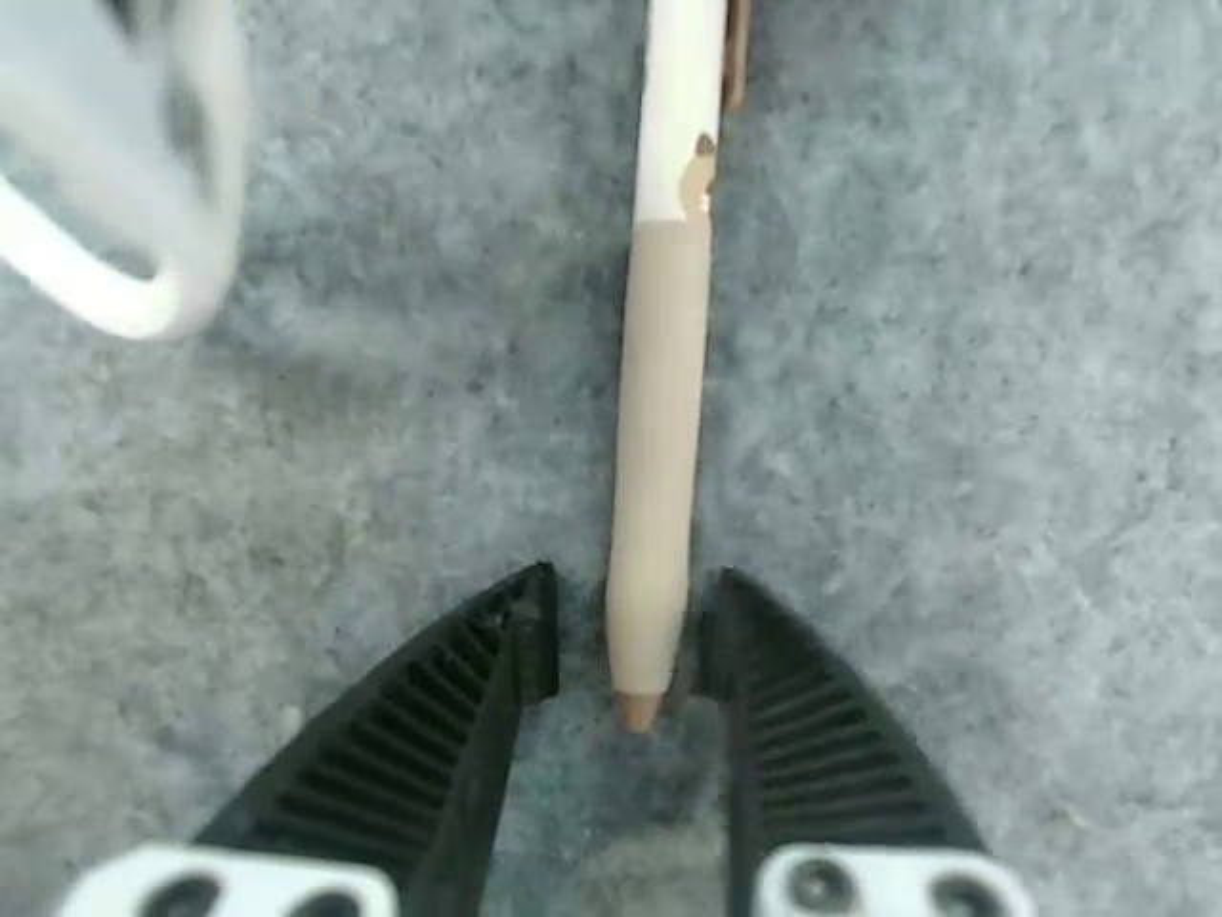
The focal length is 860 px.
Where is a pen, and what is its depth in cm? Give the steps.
Position in the image: (659, 423)
Opposite edges: (620, 360), (700, 366)
Size in the image = sqrt((700 - 620)^2 + (366 - 360)^2) = 80 px
Physical size: about 1.1 cm
Distance from the camera = focal length * physical size / size in the image = 860 * 1.1 / 80 = 11.8 cm
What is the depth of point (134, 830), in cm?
10.9
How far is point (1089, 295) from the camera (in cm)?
13.9
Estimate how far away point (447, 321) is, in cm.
11.7
